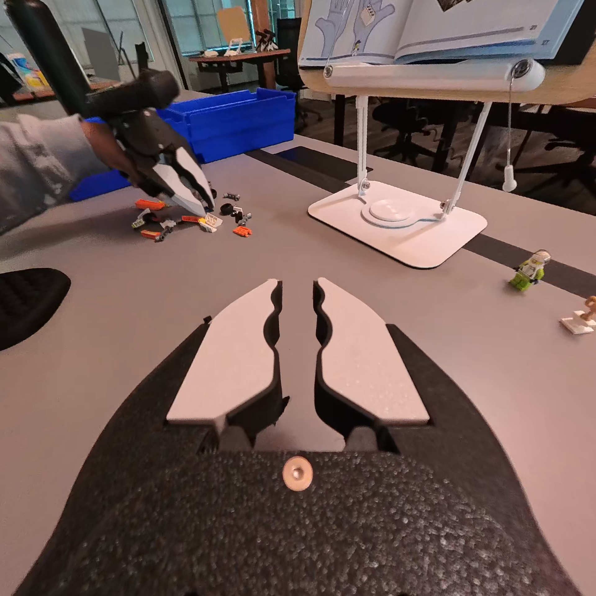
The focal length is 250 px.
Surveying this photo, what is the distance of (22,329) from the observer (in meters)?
0.26

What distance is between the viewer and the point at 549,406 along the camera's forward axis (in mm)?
184

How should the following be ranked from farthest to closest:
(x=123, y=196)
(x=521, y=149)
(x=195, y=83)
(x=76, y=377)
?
(x=195, y=83), (x=521, y=149), (x=123, y=196), (x=76, y=377)

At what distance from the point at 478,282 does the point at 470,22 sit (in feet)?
0.73

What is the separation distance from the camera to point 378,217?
1.205ft

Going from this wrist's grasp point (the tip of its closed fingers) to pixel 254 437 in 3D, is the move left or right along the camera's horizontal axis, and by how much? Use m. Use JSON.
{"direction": "left", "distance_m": 0.032}

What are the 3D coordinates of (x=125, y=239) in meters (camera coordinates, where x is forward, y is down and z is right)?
(0.397, -0.093, -0.274)

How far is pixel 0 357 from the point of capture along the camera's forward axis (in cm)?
25.1

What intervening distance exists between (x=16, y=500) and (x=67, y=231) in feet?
1.36

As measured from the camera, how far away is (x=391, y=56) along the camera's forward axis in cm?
26.1

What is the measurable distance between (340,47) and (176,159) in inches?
10.08

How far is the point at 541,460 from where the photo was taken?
16.3 centimetres

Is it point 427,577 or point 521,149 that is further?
point 521,149

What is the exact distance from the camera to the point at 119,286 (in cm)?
31.6

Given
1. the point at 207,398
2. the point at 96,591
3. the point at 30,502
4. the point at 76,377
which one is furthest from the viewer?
the point at 76,377

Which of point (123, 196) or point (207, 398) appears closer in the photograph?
point (207, 398)

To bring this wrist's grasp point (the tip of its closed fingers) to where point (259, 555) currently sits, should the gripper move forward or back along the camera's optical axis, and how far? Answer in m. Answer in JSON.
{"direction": "back", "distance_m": 0.104}

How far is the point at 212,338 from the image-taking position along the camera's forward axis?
88mm

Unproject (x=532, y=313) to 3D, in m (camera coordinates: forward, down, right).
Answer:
(0.243, 0.015, 0.228)

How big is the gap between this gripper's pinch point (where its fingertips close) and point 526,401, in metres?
0.20

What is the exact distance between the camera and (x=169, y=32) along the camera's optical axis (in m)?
3.82

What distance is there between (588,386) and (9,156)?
0.63 meters

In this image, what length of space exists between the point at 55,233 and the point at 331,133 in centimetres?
358.5

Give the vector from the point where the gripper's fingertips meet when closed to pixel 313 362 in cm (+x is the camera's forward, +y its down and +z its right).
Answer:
(8.0, 6.6, 1.4)

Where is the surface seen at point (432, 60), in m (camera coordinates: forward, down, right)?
(0.243, -0.231, 0.131)

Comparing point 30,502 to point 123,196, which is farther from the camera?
point 123,196

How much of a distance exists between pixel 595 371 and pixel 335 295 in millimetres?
246
